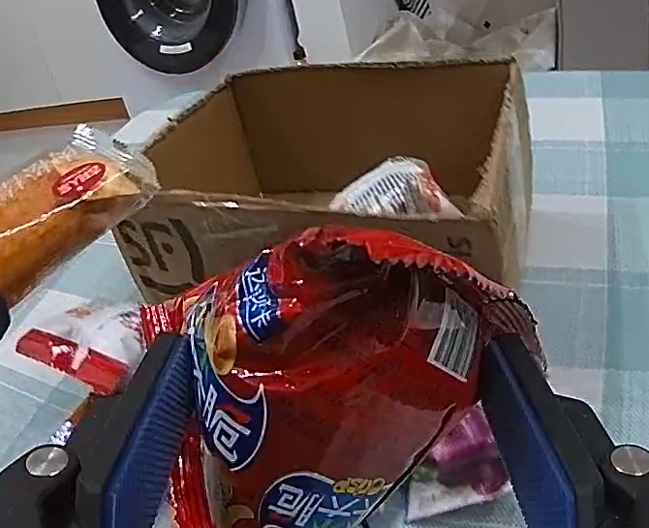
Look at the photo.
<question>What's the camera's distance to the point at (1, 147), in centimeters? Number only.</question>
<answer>208.9</answer>
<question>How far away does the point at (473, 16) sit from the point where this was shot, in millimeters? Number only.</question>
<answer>1752</answer>
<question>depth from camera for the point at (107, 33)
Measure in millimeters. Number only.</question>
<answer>1693</answer>
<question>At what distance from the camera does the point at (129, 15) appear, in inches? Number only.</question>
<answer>58.6</answer>
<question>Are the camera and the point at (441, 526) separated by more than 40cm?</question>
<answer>No.</answer>
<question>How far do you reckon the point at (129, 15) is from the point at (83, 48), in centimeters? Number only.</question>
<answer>38.4</answer>
